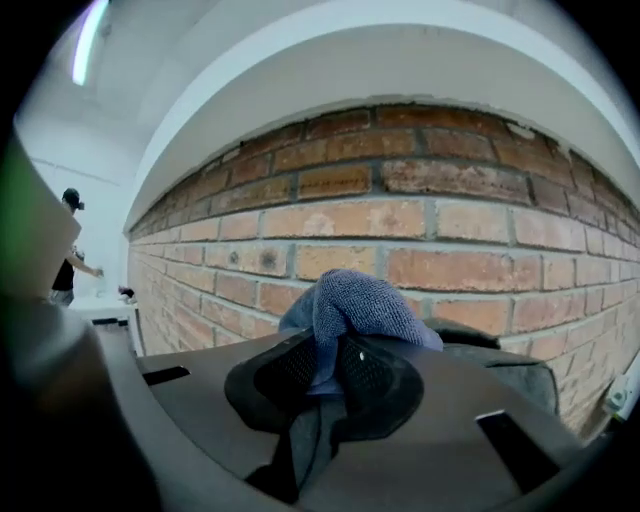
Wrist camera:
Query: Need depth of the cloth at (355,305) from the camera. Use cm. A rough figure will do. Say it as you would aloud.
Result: eight centimetres
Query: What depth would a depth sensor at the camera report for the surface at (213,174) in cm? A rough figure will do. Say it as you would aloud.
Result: thirty-one centimetres
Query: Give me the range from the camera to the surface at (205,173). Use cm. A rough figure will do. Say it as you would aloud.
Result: thirty-three centimetres
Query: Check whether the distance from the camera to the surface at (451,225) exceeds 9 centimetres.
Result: yes
